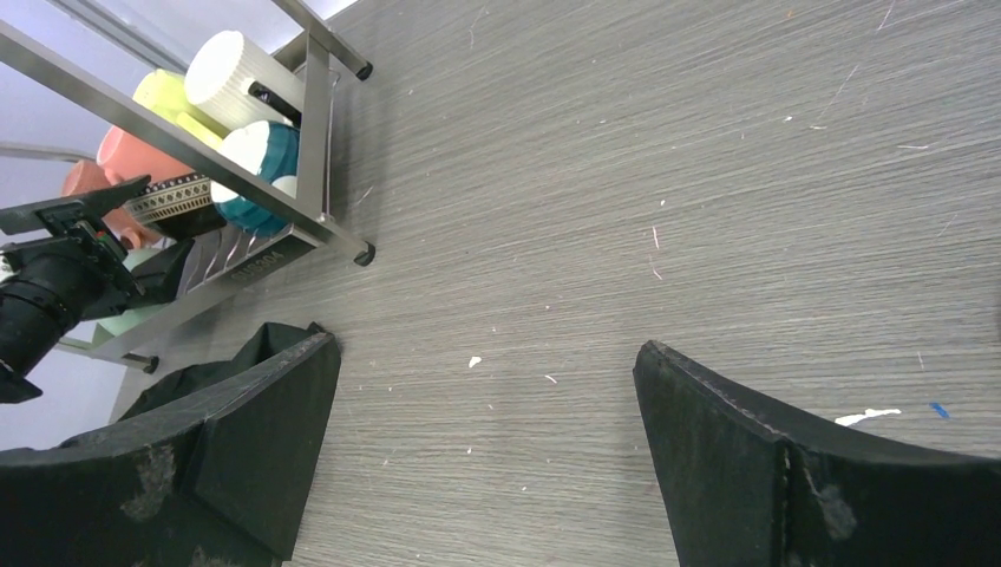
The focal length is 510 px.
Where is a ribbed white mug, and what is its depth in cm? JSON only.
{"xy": [234, 77], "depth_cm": 47.6}
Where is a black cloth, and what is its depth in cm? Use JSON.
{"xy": [276, 336], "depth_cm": 44.3}
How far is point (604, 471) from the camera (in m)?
0.29
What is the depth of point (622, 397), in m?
0.30
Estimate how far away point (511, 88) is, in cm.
45.6
